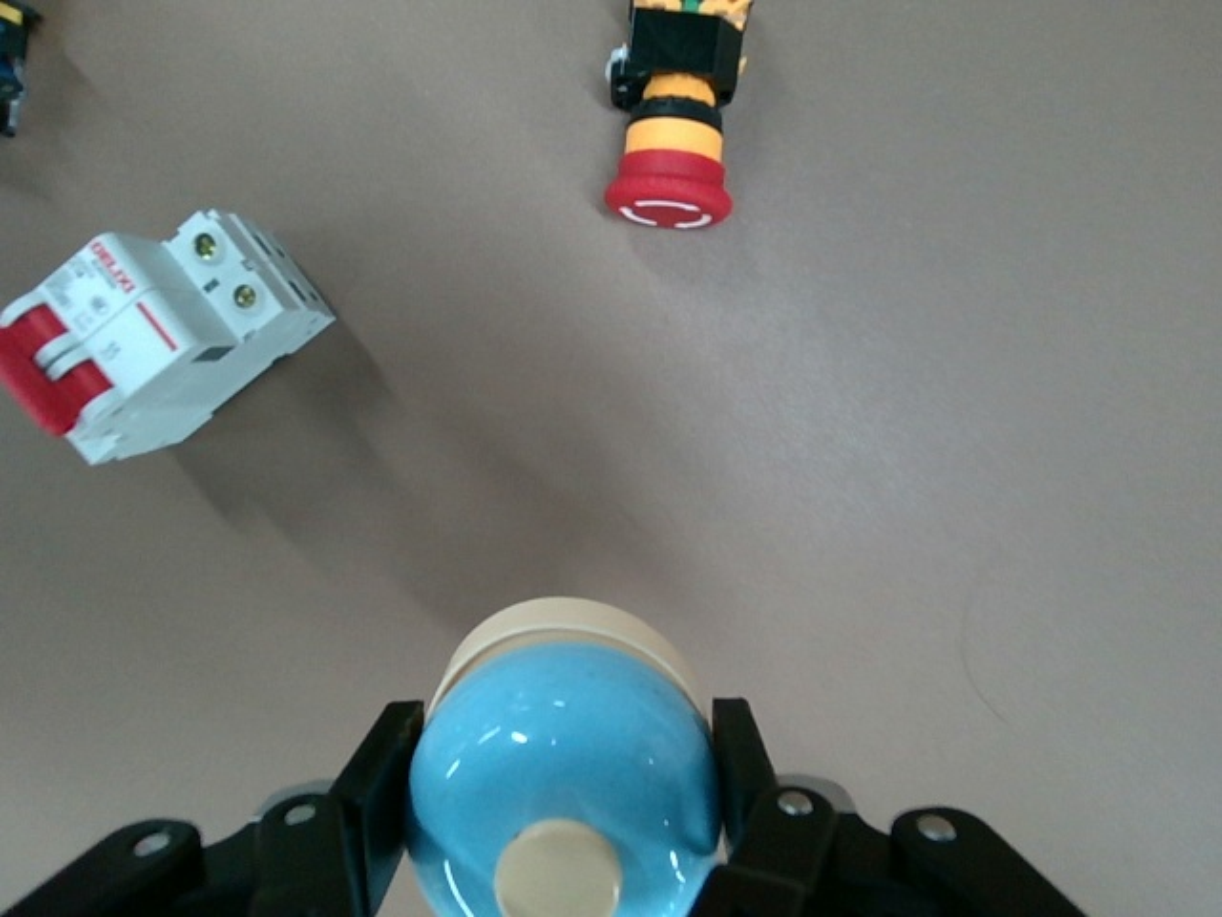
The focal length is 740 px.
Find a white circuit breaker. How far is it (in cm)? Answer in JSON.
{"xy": [146, 333], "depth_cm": 18.7}
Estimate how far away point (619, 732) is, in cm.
12.3
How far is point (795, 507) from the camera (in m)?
0.256
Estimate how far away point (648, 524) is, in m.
0.258
